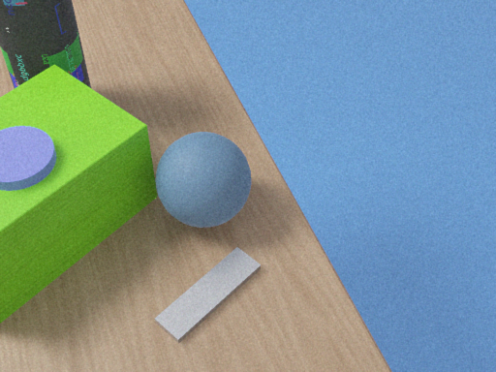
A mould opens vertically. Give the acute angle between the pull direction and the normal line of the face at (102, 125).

approximately 0 degrees

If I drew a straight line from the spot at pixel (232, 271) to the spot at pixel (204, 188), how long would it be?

approximately 5.5 centimetres

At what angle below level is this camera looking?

approximately 49 degrees

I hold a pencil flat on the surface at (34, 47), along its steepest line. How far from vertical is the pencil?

approximately 0 degrees

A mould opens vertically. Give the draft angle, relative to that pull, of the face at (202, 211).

approximately 8 degrees

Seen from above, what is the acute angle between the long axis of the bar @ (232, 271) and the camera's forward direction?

approximately 43 degrees

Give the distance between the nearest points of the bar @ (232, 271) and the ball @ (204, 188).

approximately 1.7 centimetres

